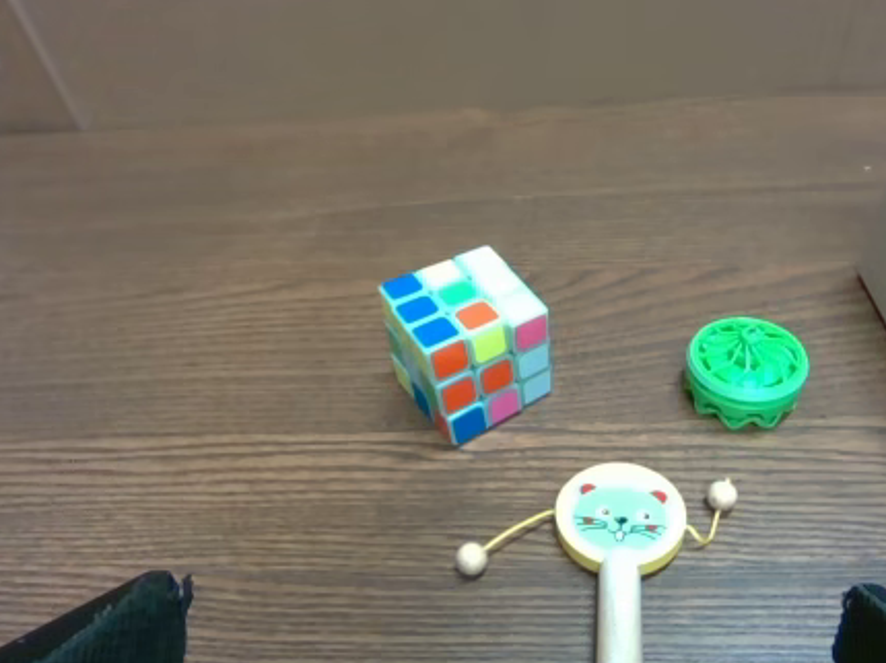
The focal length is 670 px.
How far to the left or right of where the gripper is pointing is the green wheel?
Answer: right 4.0 inches
I need the distance between the fingertips and the cat-face rattle.
Answer: 6.7 inches
What's the spacing between the jaw tips and the colour cube?
Answer: 7.6 inches
How far to go forward till I'm level with the green wheel?
Answer: 7.7 inches
